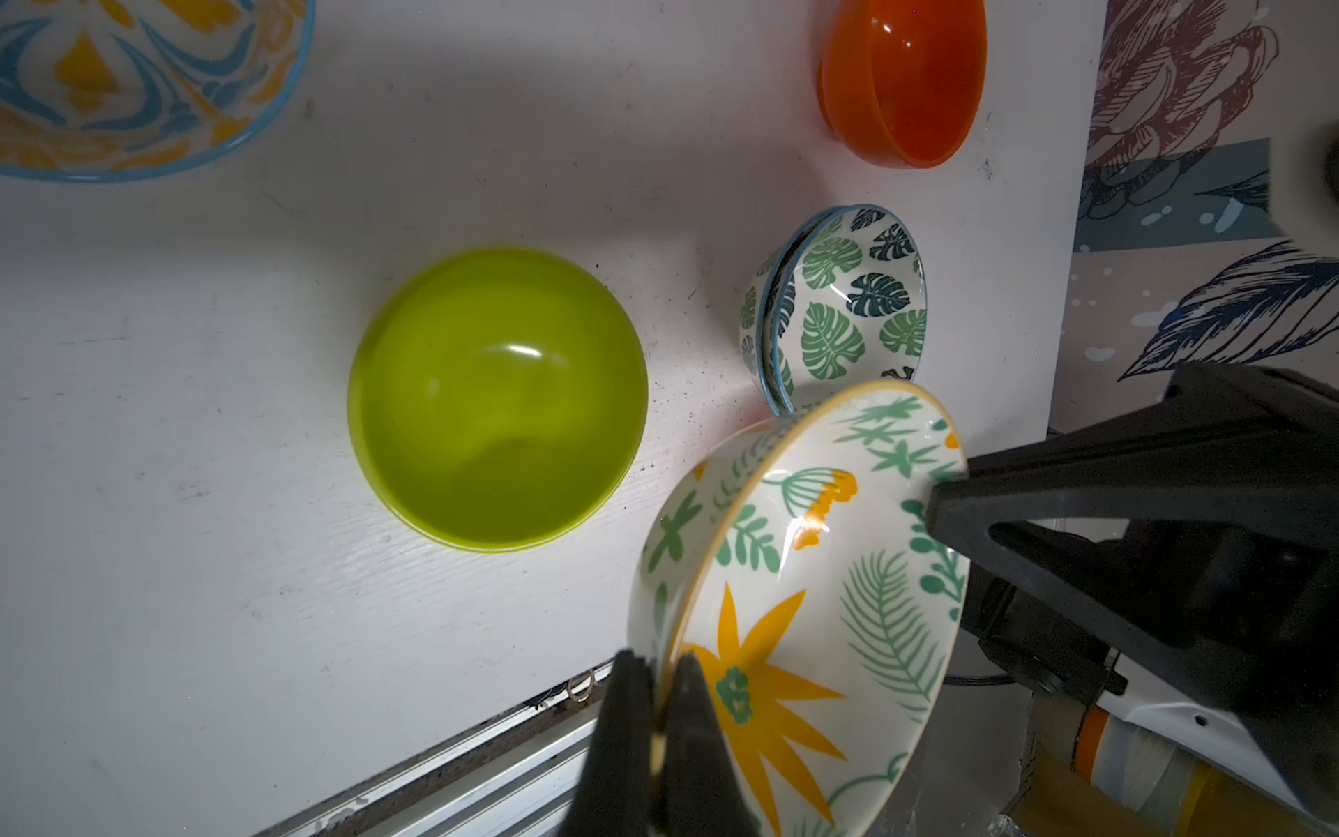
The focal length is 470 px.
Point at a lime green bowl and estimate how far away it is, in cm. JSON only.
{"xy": [499, 367], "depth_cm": 21.8}
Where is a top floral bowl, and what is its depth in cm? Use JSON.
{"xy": [137, 85], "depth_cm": 15.2}
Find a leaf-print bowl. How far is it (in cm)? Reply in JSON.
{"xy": [797, 579], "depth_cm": 15.4}
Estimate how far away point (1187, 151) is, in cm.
47.2
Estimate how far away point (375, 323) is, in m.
0.15
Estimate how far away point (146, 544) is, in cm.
17.7
